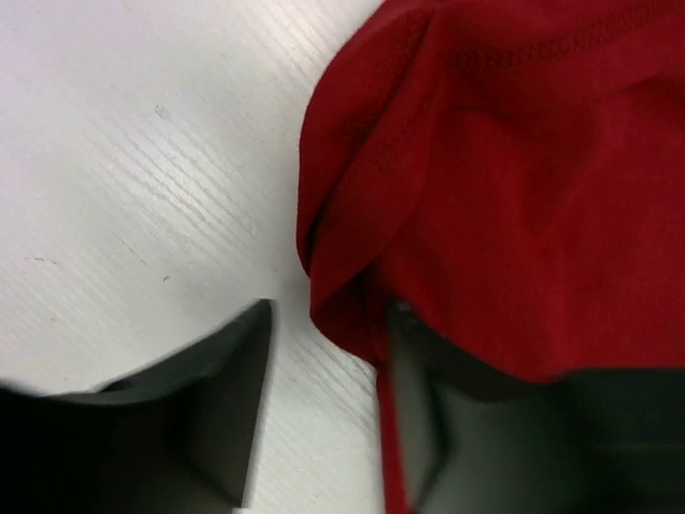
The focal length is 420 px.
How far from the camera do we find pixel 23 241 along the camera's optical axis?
15.8 cm

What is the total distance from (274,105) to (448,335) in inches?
4.22

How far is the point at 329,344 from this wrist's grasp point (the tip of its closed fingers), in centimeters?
2.9

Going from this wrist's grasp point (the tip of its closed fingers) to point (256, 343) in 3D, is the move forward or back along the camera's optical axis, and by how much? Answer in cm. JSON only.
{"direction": "back", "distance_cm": 2.8}

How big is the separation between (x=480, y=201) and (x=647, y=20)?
0.080 m

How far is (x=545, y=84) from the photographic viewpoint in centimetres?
13.9

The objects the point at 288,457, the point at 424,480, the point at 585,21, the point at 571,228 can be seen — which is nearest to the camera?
the point at 424,480

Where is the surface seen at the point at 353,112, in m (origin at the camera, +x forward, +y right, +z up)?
(0.138, 0.003, 0.047)

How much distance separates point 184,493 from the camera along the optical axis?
0.074m

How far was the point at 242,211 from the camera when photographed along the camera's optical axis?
0.521 ft

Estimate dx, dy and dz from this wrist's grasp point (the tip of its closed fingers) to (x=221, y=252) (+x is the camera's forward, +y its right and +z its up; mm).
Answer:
(12, -41, 19)

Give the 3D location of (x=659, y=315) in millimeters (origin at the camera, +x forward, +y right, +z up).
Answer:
(170, 129, -24)

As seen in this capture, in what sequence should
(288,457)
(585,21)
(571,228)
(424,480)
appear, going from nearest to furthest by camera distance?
1. (424,480)
2. (585,21)
3. (571,228)
4. (288,457)

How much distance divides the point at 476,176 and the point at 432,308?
5.1cm

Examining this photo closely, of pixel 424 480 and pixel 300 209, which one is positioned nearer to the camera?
pixel 424 480

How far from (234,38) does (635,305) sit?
184 mm

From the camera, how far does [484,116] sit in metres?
0.148

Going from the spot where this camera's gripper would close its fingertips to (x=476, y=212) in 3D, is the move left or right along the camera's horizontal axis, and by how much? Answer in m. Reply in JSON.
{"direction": "right", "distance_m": 0.054}

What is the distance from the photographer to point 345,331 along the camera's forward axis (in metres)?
0.160

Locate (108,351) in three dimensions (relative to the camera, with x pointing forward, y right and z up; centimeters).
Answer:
(16.8, -9.4, -3.8)

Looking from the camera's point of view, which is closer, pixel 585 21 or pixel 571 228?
pixel 585 21

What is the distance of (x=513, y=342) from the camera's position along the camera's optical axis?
0.540 ft

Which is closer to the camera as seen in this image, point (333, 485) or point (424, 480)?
point (424, 480)

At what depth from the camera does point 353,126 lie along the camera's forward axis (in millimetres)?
140

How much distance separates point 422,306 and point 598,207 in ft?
0.253

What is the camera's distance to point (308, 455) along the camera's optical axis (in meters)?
0.182
